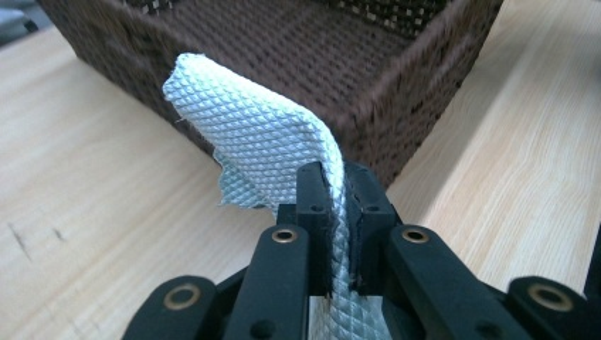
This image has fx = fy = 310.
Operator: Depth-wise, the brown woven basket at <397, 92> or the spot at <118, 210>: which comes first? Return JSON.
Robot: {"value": "brown woven basket at <397, 92>"}
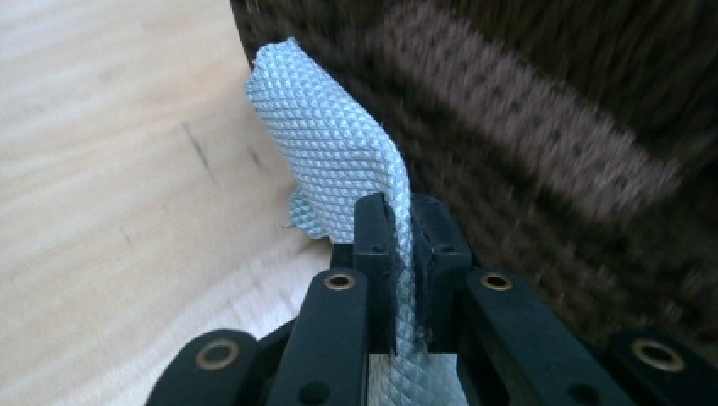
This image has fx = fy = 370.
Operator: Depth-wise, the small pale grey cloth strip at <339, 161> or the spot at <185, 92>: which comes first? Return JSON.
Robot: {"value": "small pale grey cloth strip at <339, 161>"}
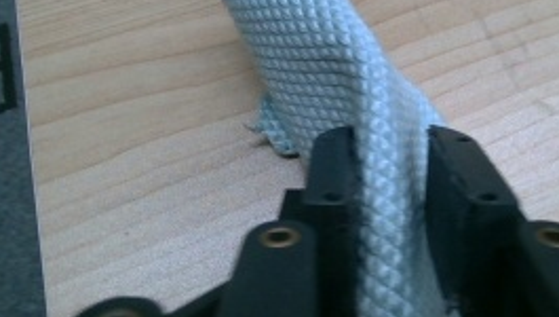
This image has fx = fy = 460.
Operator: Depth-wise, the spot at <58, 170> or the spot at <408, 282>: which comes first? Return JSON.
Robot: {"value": "spot at <408, 282>"}
